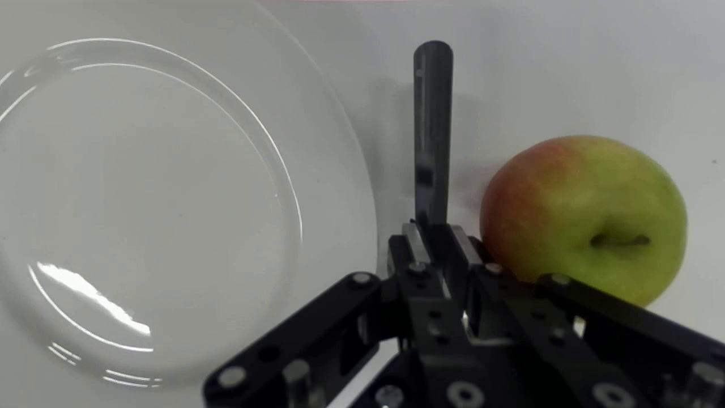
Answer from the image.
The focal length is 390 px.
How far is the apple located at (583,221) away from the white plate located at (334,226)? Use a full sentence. A string stretched from the apple to the white plate would measure 4 inches.
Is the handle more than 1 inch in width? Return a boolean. false
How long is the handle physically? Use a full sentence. Lengthwise, the handle comes in at around 3 inches.
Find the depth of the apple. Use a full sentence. The apple is at a depth of 5 inches.
